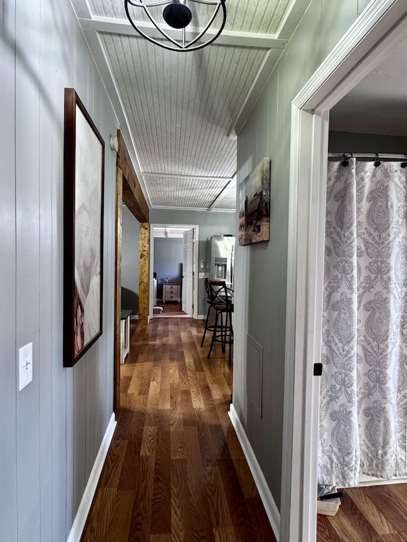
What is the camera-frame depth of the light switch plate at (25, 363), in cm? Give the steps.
Opposite edges: (25, 344), (25, 387)
Actual span across the line of sight ≈ 13.0 cm
Apparent span = 387 − 344 = 43 px
Focal length ≈ 280 px
Distance = focal length × actual span ÷ apparent span = 280 × 13.0 ÷ 43 = 84.7 cm
